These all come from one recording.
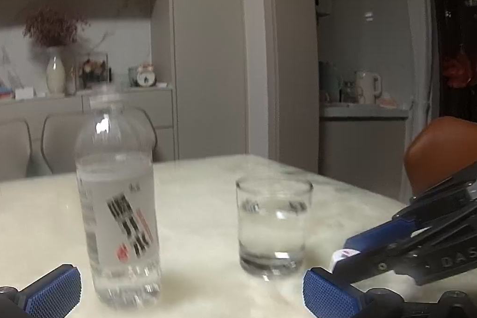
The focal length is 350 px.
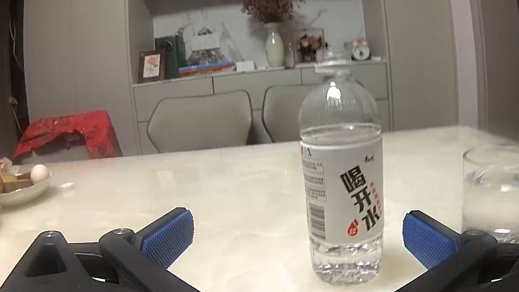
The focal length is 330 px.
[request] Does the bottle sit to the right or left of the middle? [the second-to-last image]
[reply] Left
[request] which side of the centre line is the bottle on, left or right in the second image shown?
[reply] Right
